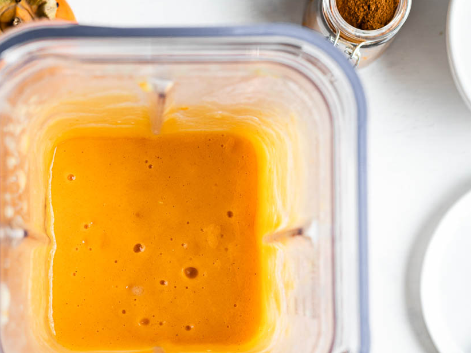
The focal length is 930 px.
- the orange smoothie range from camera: 48.0 cm
